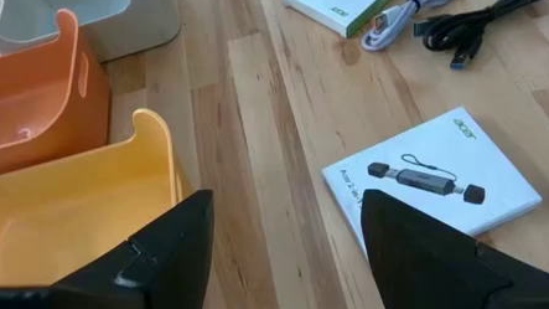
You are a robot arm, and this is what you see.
Query: how much deeper in the frame is the spot at pixel (134, 21) than the spot at pixel (414, 176)
[1] 19.2 cm [2] 4.6 cm [3] 9.4 cm
Result: 3
Query: how much deeper in the frame is the spot at pixel (249, 67) than the spot at pixel (450, 189)
[1] 6.3 cm [2] 10.3 cm
Result: 2
Query: how much deeper in the frame is the spot at pixel (263, 62) than the spot at pixel (425, 308)
[1] 120.9 cm [2] 15.0 cm [3] 30.0 cm [4] 60.2 cm
Result: 3
Query: Estimate the real-world distance between the spot at pixel (134, 21) and the spot at pixel (425, 308).
[1] 18.6 cm [2] 37.7 cm
Result: 2
Query: Report the depth value at the spot at pixel (185, 300).
[1] 15.9 cm [2] 7.6 cm
Result: 2
Query: How far from the spot at pixel (414, 176) is the spot at pixel (249, 67)?
[1] 8.8 cm [2] 37.4 cm [3] 18.1 cm
Result: 3
